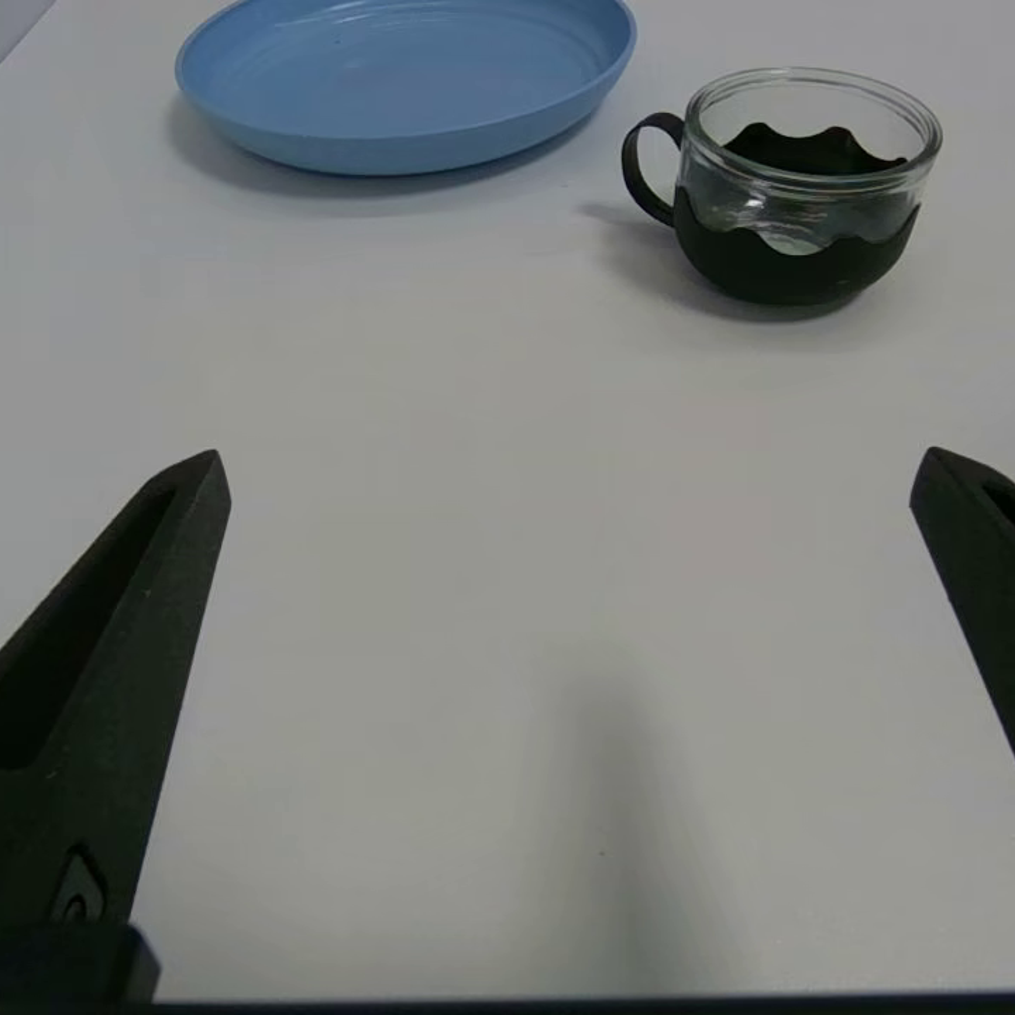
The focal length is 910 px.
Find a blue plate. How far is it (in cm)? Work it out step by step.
Pixel: (405, 76)
Opposite edges: (179, 88), (612, 88)
Size in the image = 612 - 179 = 433 px
True size: about 18.8 cm
Depth = focal length * true size / size in the image = 910 * 18.8 / 433 = 39.5 cm
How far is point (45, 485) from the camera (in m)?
0.26
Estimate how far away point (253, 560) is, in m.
0.23
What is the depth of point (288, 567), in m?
0.23
